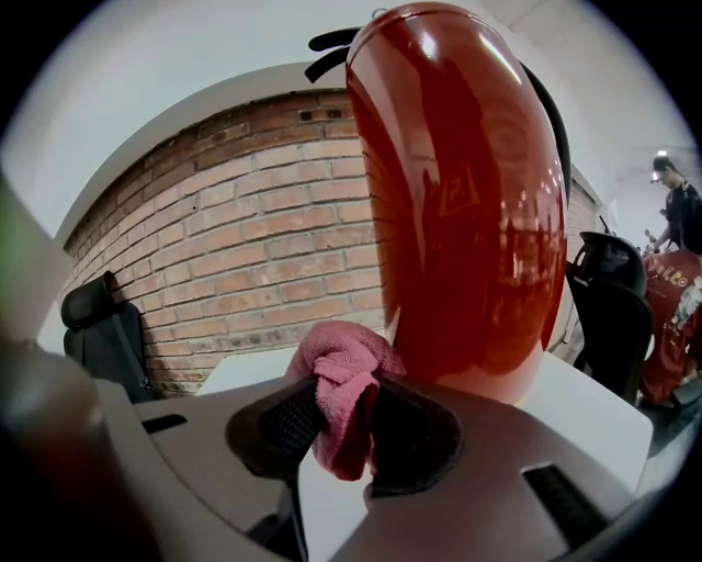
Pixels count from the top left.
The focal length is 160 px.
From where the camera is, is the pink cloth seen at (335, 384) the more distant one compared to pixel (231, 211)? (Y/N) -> N
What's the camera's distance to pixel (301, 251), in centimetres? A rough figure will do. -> 40 centimetres, roughly.
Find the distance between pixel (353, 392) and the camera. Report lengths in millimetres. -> I'd say 79 millimetres.
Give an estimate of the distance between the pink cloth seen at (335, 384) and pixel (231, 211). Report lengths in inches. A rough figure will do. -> 18 inches
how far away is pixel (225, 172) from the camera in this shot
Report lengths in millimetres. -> Close to 325 millimetres.
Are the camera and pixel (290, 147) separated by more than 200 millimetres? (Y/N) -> Y
